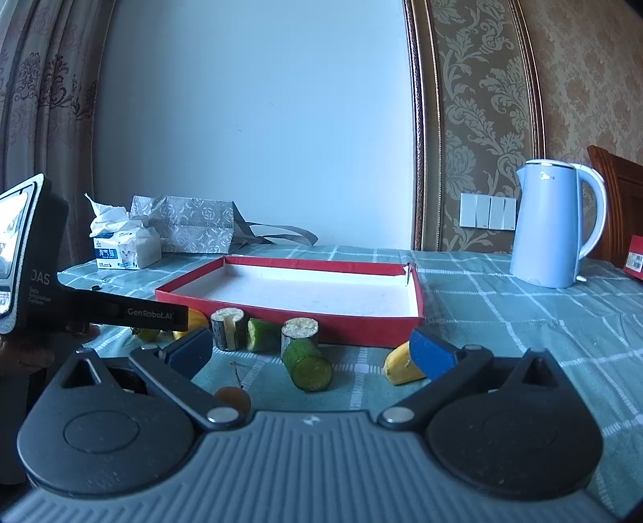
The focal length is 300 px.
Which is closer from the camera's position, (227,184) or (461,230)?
(461,230)

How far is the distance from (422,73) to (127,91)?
42.66 inches

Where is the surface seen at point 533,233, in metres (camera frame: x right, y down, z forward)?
(0.407, -0.043, 0.439)

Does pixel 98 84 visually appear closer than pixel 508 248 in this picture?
No

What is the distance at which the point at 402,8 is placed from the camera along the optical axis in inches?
25.75

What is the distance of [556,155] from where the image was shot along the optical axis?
2.085 ft

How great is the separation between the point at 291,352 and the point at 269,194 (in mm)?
719

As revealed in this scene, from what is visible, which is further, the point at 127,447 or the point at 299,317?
the point at 299,317

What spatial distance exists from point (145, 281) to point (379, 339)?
0.405 m

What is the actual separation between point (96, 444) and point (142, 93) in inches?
49.39

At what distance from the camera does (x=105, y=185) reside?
101.7 centimetres

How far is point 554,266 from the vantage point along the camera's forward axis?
40.7 cm

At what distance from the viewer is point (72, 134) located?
832mm

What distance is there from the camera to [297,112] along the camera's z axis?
0.819m

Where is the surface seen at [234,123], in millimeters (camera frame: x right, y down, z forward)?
(-243, -426, 867)

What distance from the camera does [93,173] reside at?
3.324ft

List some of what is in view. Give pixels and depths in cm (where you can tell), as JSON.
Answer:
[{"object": "blue kettle", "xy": [556, 223], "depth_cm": 39.9}, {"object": "red box", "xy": [634, 257]}, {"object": "small brown fruit", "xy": [232, 398]}, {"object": "yellow wedge", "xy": [399, 366], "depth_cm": 22.1}]

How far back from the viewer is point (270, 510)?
0.033 m
